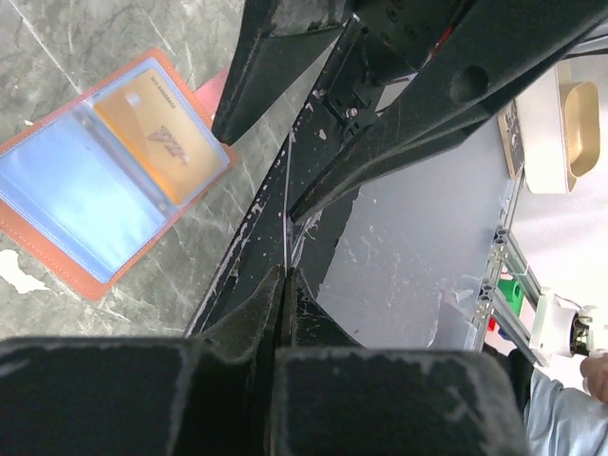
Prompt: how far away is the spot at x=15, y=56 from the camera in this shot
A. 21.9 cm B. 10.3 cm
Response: A

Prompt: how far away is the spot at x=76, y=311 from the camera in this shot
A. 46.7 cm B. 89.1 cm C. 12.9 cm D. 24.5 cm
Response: D

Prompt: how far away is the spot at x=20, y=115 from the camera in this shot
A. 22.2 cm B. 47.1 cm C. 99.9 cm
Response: A

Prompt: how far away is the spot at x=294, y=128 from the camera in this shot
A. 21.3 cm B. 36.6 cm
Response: B

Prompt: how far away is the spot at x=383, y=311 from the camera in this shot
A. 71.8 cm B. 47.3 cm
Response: B

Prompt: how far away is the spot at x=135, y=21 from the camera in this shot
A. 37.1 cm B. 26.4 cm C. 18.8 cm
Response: B

